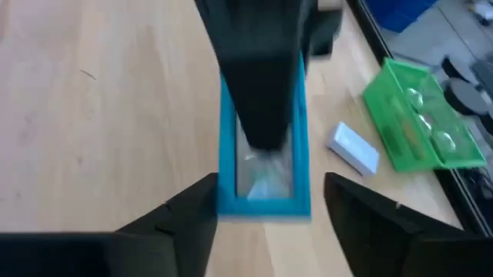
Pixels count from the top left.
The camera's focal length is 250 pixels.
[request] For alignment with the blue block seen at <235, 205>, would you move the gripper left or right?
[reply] left
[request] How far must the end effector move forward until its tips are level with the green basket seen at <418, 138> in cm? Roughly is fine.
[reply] 18 cm
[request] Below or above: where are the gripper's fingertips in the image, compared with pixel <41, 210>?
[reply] above
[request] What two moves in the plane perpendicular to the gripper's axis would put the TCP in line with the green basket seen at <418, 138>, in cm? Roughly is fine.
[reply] 19 cm right, 4 cm down
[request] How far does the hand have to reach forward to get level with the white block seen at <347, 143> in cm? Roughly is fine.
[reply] 16 cm
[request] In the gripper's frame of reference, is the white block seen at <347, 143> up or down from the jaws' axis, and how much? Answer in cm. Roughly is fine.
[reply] 5 cm down
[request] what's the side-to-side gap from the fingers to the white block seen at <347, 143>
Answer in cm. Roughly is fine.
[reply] 10 cm right
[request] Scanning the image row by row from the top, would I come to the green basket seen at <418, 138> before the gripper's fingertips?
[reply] yes
